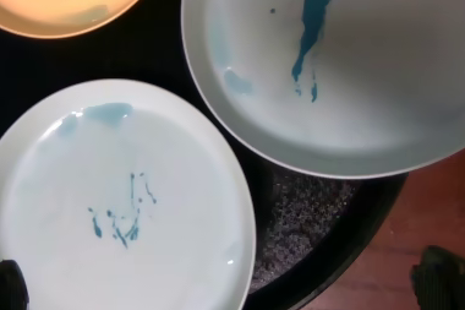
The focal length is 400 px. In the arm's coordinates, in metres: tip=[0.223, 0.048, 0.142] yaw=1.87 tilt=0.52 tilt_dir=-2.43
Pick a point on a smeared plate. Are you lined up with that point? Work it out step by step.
Smeared plate: pixel (110, 204)
Going straight down, the gripper lands at: (264, 209)
Offset right in the image: about -0.095 m
Offset up in the image: about 0.001 m
Image right, in the arm's axes = (cos(yaw), sin(yaw)) = (cos(1.87), sin(1.87)) = (-0.295, 0.956)
Image up, in the arm's axes = (-sin(yaw), cos(yaw)) = (-0.956, -0.295)
Move = offset right * image right + offset up * image up = -0.095 * (-0.295, 0.956) + 0.001 * (-0.956, -0.295) = (0.027, -0.091) m
Target = tip + move = (0.223, 0.048) + (0.027, -0.091) = (0.250, -0.043) m
Length of the move = sqrt(0.027^2 + (-0.091)^2) = 0.095 m
Lined up (within 0.02 m)? 0.095 >= 0.02, so no
